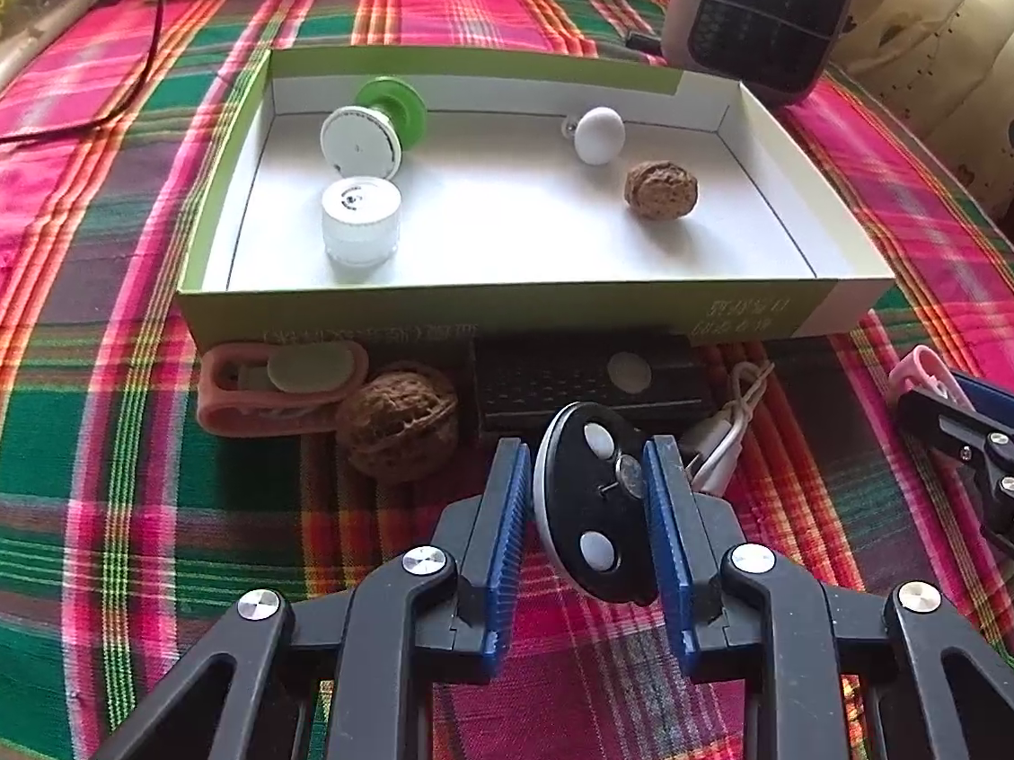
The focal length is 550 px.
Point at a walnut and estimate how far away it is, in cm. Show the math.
Position in the image: (661, 190)
Endpoints: (623, 191), (698, 191)
Span in the image = 698 - 623 = 75 px
Physical span ≈ 3.0 cm
Depth = focal length * physical span / span in the image = 550 * 3.0 / 75 = 22.0 cm
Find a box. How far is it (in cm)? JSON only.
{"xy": [493, 304], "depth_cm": 13.9}
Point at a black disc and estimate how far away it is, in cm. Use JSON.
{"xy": [593, 506], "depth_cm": 10.6}
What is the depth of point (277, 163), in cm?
19.3
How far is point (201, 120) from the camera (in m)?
0.20
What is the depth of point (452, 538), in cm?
8.4
